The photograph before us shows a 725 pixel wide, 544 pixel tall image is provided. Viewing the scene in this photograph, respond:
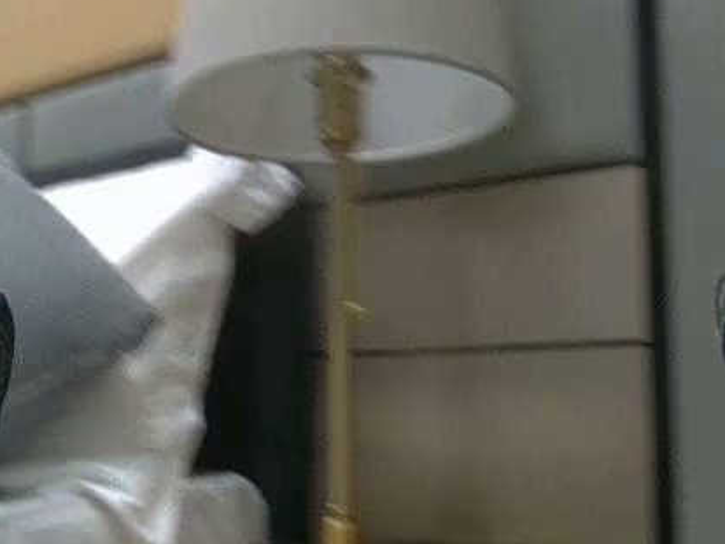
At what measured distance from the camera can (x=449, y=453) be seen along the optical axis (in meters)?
0.834

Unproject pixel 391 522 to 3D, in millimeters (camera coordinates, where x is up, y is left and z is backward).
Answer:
(-189, -27, -857)

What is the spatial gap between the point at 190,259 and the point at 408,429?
252 millimetres

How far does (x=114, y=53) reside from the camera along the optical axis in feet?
3.607

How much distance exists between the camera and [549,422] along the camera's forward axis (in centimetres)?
79.3

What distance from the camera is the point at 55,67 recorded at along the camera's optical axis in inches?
45.09

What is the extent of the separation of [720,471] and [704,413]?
0.036 m

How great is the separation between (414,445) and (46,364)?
378 mm

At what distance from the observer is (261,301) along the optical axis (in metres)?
0.883

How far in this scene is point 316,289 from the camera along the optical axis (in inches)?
35.04

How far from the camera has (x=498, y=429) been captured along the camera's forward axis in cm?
81.4

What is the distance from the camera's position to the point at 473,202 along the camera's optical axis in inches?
32.53

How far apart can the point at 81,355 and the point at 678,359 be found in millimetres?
485

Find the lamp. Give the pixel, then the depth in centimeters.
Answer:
[344,16], 61.9 centimeters

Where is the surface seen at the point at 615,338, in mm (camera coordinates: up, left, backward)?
(-44, -220, -767)
